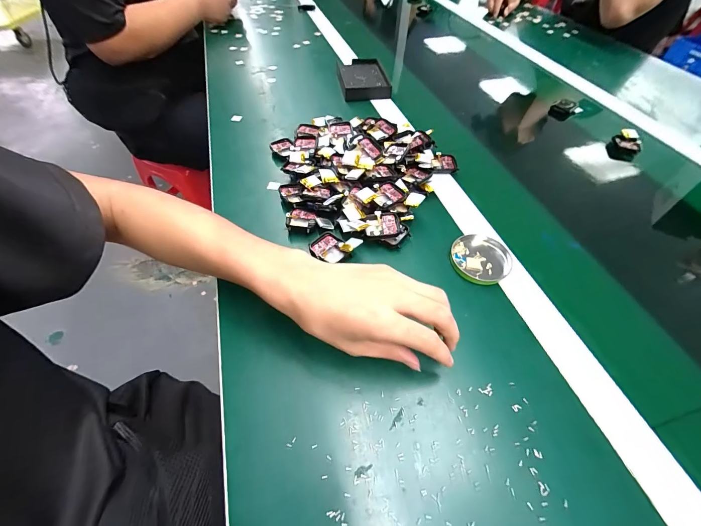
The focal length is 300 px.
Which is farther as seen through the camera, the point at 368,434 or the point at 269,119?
the point at 269,119

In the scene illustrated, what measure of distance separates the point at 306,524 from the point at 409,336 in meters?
0.152

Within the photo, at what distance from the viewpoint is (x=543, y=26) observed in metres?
0.894

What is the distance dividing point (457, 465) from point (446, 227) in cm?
25.2

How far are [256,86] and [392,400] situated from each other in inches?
24.91

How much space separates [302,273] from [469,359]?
0.571 ft

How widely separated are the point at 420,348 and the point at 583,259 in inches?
11.26

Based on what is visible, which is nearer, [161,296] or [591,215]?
[591,215]

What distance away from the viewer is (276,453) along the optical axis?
0.773 ft

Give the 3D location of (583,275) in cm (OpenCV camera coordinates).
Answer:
(28.3, 1.6, 36.5)

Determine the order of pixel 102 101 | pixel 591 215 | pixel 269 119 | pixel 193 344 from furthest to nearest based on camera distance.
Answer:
pixel 193 344
pixel 591 215
pixel 102 101
pixel 269 119

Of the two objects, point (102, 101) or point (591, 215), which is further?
point (591, 215)

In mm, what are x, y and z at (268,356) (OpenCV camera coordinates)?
(-74, 85, 272)

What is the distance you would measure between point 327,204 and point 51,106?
2.629m

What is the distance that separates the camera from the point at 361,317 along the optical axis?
21.2 cm

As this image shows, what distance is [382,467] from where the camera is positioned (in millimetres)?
232

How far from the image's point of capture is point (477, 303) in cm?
31.7

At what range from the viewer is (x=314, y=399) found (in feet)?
0.849

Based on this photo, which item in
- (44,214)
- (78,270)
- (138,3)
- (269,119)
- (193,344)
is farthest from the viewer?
(193,344)

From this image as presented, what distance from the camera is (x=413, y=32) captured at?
198.0 centimetres

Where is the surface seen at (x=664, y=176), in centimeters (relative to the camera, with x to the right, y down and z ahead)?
(57.3, -15.7, 54.8)

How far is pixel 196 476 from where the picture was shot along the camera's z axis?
0.281m

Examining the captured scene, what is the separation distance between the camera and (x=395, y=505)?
218 mm
